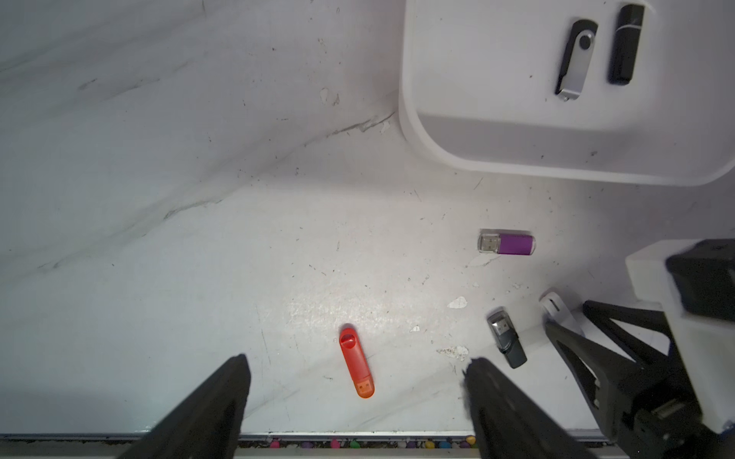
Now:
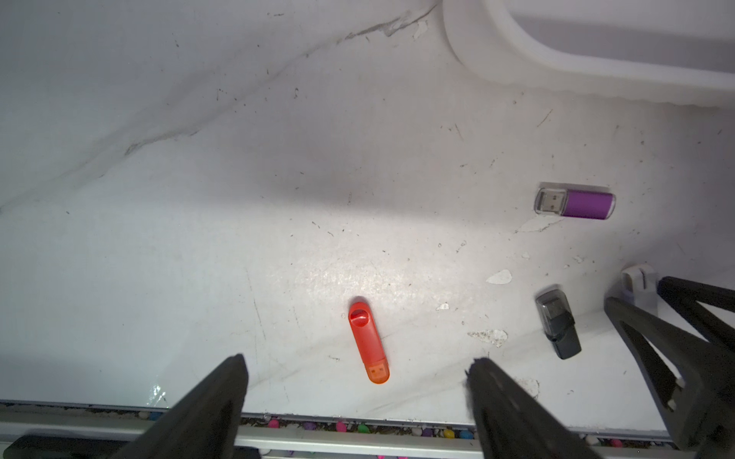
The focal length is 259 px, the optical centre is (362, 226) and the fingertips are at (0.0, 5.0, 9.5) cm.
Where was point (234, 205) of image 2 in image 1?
[248, 254]
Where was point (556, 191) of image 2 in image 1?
[491, 235]
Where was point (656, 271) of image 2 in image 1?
[572, 296]
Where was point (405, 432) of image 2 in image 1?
[392, 446]
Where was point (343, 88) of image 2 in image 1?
[331, 167]
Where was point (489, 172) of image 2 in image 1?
[442, 223]
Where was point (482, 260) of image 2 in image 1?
[442, 289]
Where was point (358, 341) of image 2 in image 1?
[347, 361]
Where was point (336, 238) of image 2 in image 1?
[328, 276]
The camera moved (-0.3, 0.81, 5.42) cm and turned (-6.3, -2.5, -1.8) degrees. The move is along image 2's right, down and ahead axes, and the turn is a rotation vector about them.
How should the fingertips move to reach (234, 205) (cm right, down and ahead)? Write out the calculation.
Same point in image 1: (248, 254)
Lens distortion: small
Corrected for the turn = (248, 254) rotated by (6.3, 2.5, 1.8) degrees = (261, 222)
Shift in x = 261 - 234 = 27 px
Pixels from centre = 261 - 362 = -101 px
Depth = (focal length · move right - pixels from centre · move ahead) / shift = (259 · (-0.3) - (-101) · 5.42) / 27 = (-77.7 - (-547.42)) / 27 = 469.72 / 27 = 17.4 cm
Right of the camera = (x - centre x) · depth / focal length = (234 - 362) · 17.4 / 259 = -8.6 cm
Down from the camera = (y - centre y) · depth / focal length = (205 - 226) · 17.4 / 259 = -1.4 cm
From the fingertips = (right, down, depth) - fingertips = (-8.6, -1.4, 17.4) - (0.0, 5.0, 9.5) = (-8.6, -6.4, 7.9) cm
Between the fingers? no
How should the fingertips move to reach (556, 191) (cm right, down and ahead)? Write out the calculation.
Same point in image 1: (491, 235)
Lens distortion: small
Corrected for the turn = (491, 235) rotated by (6.3, 2.5, 1.8) degrees = (506, 211)
Shift in x = 506 - 556 = -50 px
Pixels from centre = 506 - 362 = 144 px
Depth = (focal length · move right - pixels from centre · move ahead) / shift = (259 · (-0.3) - 144 · 5.42) / (-50) = (-77.7 - 780.48) / (-50) = -858.18 / (-50) = 17.2 cm
Right of the camera = (x - centre x) · depth / focal length = (556 - 362) · 17.2 / 259 = 12.9 cm
Down from the camera = (y - centre y) · depth / focal length = (191 - 226) · 17.2 / 259 = -2.3 cm
From the fingertips = (right, down, depth) - fingertips = (12.9, -2.3, 17.2) - (0.0, 5.0, 9.5) = (12.9, -7.3, 7.7) cm
Between the fingers? no
